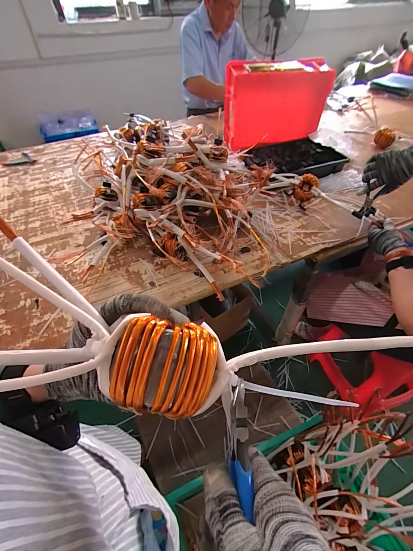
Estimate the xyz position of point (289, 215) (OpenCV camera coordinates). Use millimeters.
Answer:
(287, -201, 885)

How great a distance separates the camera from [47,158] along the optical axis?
1275 millimetres

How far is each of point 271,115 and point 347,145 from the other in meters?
0.35

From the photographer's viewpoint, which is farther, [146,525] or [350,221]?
[350,221]

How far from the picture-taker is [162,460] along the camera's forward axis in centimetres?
88.6

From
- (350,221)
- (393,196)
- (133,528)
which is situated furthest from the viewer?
(393,196)

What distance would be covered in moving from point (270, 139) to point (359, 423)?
3.686ft

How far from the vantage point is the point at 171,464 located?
2.870 feet

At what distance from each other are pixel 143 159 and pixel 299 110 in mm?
740

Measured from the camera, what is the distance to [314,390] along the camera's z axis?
1.20 m

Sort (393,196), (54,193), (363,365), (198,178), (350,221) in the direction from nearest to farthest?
1. (198,178)
2. (350,221)
3. (393,196)
4. (54,193)
5. (363,365)

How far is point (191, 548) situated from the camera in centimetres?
71.2

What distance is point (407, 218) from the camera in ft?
2.85

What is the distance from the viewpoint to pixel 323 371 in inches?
47.98

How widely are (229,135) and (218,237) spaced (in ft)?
2.46

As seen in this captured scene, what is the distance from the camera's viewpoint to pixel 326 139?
1097 mm

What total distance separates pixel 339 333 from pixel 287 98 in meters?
1.01

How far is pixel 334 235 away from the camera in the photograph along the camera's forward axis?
808 millimetres

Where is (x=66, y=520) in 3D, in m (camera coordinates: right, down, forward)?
(-0.094, 0.166, 0.167)

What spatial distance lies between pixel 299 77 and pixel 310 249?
0.72 meters

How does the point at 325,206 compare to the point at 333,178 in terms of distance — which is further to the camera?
the point at 333,178

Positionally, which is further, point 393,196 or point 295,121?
point 295,121

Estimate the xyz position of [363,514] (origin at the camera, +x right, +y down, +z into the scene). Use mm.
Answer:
(403, 612, 613)
